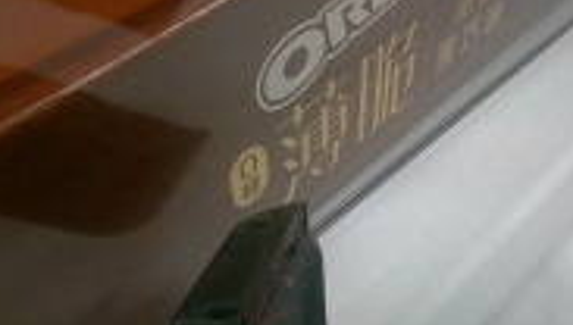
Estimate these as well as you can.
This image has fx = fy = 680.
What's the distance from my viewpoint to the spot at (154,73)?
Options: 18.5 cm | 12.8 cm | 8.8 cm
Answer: 8.8 cm
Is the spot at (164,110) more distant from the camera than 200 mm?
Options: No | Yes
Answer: No
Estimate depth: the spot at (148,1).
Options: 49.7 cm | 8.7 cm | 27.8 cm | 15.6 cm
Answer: 8.7 cm
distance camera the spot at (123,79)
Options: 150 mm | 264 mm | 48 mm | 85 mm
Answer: 85 mm
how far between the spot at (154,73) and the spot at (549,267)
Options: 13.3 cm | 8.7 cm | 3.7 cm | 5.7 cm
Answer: 8.7 cm
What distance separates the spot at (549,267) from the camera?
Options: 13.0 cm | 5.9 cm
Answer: 13.0 cm
